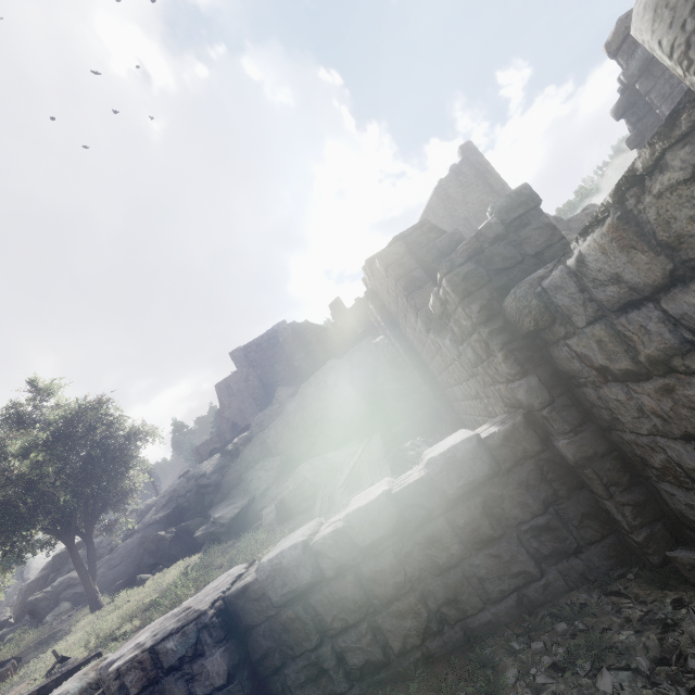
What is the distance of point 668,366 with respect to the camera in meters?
2.06

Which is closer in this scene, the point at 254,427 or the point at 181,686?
the point at 181,686

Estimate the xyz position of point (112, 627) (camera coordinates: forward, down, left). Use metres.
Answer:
(12.20, 9.82, 8.26)

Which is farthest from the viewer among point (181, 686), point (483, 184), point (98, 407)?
point (483, 184)

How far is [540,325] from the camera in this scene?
119 inches

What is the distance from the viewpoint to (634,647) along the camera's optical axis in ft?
8.58

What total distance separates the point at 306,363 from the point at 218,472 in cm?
1151

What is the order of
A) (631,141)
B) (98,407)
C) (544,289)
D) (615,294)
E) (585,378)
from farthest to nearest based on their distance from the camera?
(98,407) → (631,141) → (585,378) → (544,289) → (615,294)

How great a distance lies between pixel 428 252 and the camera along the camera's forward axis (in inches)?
341

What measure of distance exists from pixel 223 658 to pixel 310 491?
44.3ft

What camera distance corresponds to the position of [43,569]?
37438 mm

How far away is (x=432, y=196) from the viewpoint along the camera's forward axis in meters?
33.8

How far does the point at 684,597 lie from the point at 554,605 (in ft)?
3.42

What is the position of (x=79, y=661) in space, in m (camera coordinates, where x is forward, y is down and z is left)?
(9.05, 8.18, 6.97)

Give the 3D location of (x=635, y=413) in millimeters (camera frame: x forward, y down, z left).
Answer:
(2645, 500, -2194)

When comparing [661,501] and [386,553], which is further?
[386,553]

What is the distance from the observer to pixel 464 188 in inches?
1328

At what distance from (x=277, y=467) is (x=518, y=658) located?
22.1m

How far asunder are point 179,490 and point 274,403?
11358 millimetres

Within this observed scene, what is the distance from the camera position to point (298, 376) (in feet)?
102

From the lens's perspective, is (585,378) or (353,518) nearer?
(585,378)

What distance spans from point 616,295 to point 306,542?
3.70 meters

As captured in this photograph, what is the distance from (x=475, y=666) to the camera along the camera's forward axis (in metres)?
3.11
